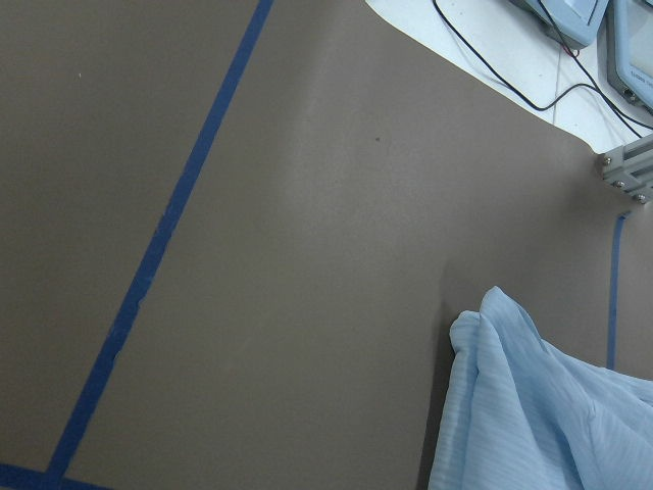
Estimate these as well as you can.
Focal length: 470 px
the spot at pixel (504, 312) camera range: 0.37 m.
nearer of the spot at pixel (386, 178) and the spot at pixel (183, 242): The spot at pixel (183, 242).
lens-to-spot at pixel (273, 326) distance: 0.31 m.
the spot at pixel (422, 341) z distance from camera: 0.35 m.
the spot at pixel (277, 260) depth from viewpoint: 0.32 m.
